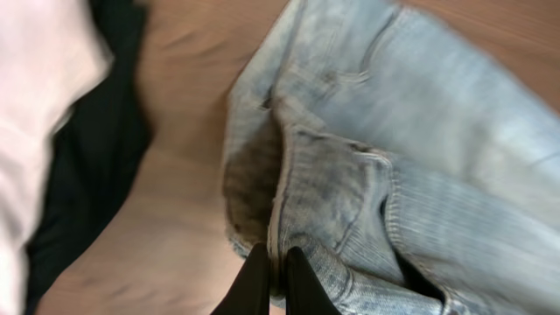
lens-to-spot at pixel (x=126, y=29) distance: 9.8 inches
shallower of the spot at pixel (x=332, y=50) and the spot at pixel (x=253, y=296): the spot at pixel (x=253, y=296)
the spot at pixel (x=206, y=21) distance to camera: 10.7 inches
the spot at pixel (x=121, y=61) to the spot at pixel (x=206, y=21) straight line: 3.4 inches
distance from the spot at pixel (x=253, y=296) to the spot at pixel (x=332, y=50): 10.7 inches
